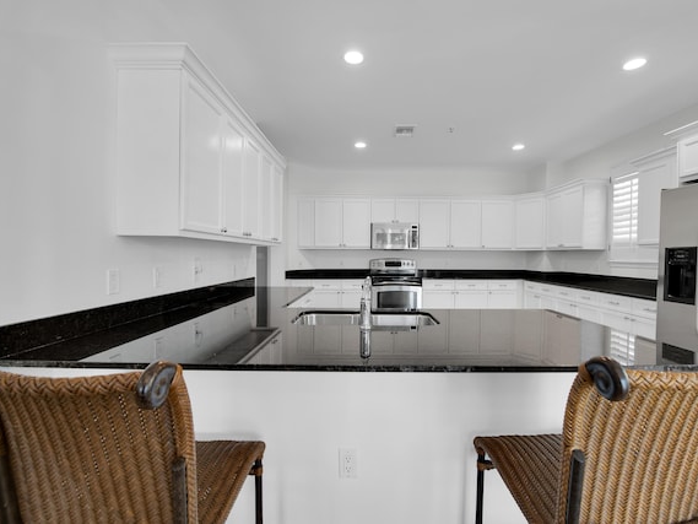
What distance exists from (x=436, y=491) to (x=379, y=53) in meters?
2.58

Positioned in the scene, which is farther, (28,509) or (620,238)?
(620,238)

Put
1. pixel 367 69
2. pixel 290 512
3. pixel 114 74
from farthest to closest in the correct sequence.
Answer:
pixel 367 69, pixel 114 74, pixel 290 512

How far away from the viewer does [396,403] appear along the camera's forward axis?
135 centimetres

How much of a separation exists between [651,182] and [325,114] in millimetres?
3087

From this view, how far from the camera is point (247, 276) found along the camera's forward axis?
383 cm

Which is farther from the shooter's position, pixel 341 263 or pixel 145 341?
pixel 341 263

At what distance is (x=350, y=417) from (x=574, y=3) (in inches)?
94.9

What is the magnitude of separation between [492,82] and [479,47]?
0.56 meters

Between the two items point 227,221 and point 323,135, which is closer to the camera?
point 227,221

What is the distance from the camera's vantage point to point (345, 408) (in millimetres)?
1356

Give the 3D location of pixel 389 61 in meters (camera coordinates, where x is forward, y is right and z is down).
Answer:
(2.70, 0.29, -1.43)

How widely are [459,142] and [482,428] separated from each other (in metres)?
3.85

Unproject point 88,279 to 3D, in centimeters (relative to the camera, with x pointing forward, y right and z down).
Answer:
(167, -111, 7)

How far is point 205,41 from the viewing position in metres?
2.50

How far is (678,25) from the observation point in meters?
2.17

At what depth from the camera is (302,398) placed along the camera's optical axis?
1.35 meters

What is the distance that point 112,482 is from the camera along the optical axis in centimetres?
72

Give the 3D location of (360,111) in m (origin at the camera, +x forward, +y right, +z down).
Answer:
(3.59, 0.11, -1.43)

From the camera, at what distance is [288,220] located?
226 inches

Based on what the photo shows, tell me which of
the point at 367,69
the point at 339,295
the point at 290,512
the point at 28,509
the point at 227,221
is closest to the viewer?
the point at 28,509

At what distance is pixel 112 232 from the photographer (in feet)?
5.99

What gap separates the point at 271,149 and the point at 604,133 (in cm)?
358
